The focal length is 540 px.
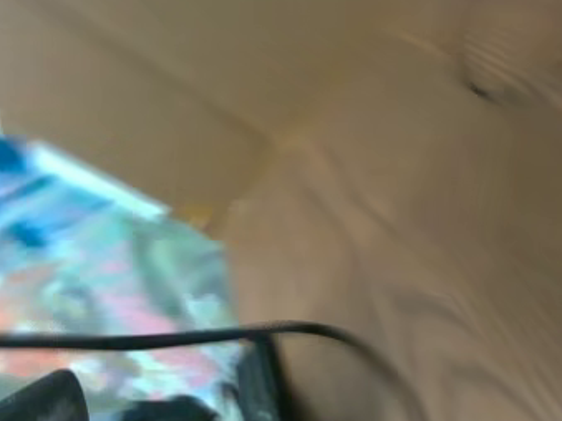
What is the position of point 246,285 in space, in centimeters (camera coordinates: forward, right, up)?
(79.4, -4.8, -11.0)

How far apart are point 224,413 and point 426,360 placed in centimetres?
28.5

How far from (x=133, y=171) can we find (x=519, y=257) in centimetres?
68.2

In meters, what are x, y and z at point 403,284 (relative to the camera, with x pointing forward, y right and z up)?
(0.503, 0.118, -0.070)

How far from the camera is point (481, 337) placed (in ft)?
1.31

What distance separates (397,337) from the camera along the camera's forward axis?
0.48 meters

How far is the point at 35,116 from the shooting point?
33.85 inches

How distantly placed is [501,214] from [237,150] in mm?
568

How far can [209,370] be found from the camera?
3.791ft

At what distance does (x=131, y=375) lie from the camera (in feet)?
3.69

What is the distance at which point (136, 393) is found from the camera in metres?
1.15

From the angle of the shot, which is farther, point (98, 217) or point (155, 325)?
point (155, 325)

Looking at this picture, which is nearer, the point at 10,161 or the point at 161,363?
the point at 10,161

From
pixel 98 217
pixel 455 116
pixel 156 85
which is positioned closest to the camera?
pixel 455 116

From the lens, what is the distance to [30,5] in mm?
792

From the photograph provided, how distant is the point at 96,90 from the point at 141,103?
67 mm

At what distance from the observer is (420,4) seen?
75.8cm

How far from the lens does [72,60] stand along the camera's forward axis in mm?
832

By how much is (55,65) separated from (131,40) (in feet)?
0.38

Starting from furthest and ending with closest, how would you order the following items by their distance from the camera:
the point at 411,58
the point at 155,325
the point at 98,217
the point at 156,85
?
the point at 155,325, the point at 98,217, the point at 156,85, the point at 411,58

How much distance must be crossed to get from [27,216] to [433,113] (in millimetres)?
683

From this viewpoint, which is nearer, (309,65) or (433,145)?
(433,145)

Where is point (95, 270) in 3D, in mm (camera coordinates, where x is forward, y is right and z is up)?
(995, -326, -108)
